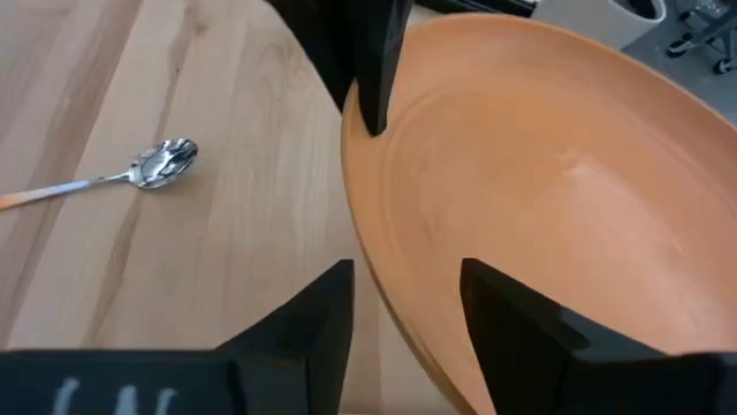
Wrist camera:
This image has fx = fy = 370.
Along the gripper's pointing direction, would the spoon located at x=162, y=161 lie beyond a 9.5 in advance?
No.
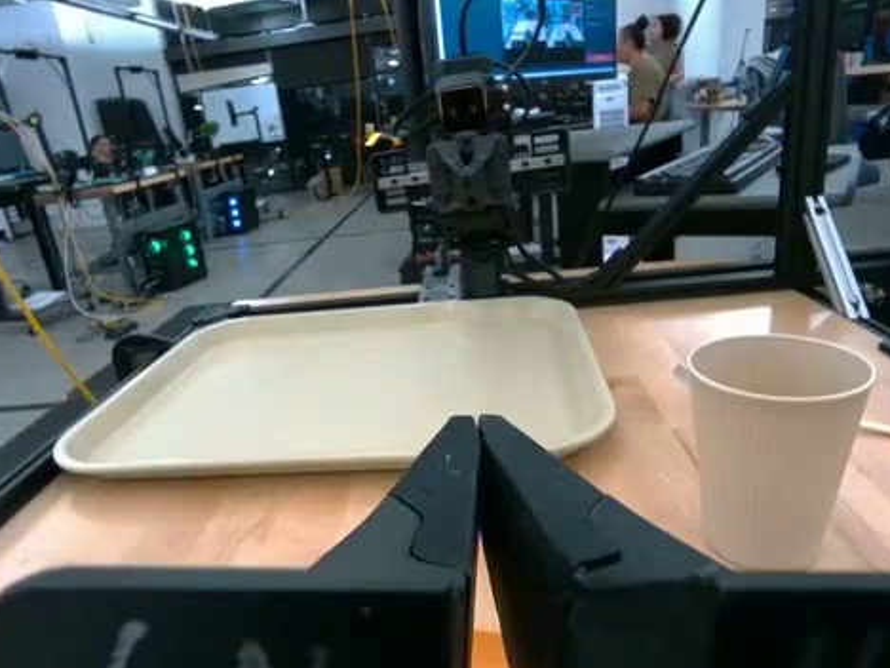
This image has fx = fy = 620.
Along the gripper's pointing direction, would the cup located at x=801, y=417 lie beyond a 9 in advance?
No.
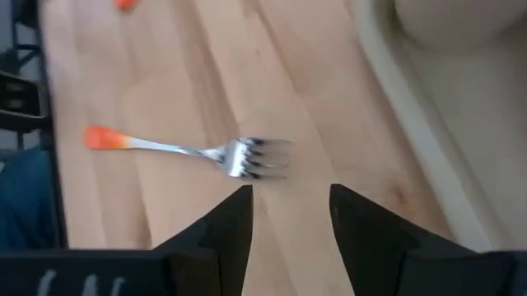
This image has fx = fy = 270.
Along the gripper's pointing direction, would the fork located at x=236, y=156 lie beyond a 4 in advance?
No.
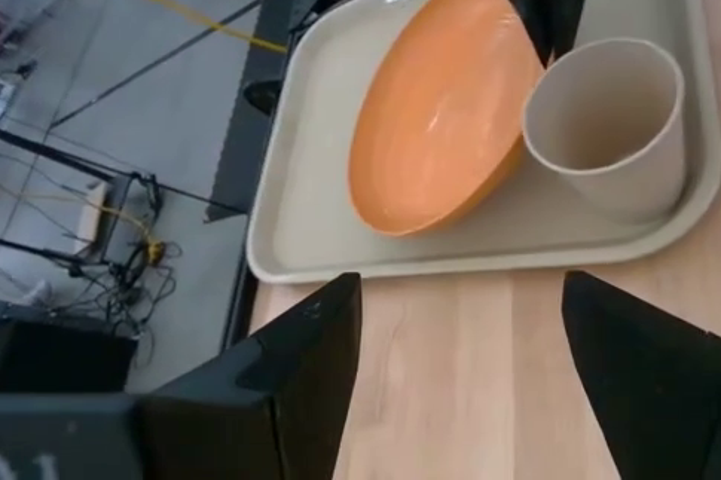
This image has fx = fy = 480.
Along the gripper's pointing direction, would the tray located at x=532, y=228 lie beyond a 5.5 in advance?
Yes.
